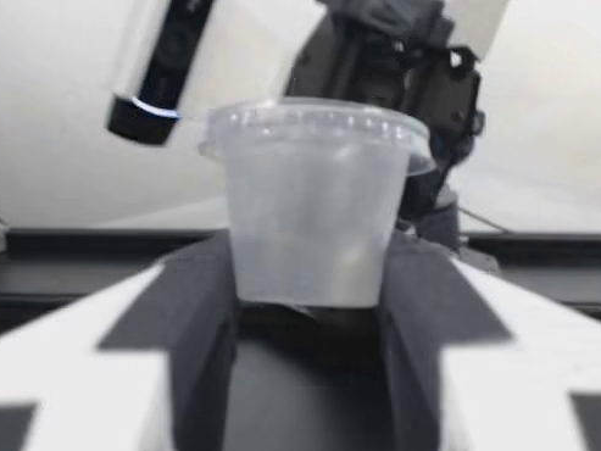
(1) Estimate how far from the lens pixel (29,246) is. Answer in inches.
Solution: It's about 32.0 in away.
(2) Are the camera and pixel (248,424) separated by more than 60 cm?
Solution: No
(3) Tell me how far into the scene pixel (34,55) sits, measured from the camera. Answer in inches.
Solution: 34.5 in or so.
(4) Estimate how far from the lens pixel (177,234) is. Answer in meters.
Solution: Roughly 0.795 m.
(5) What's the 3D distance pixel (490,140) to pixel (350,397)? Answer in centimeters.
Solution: Around 47.6 cm.
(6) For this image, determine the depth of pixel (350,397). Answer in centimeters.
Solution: Estimated at 50.4 cm.
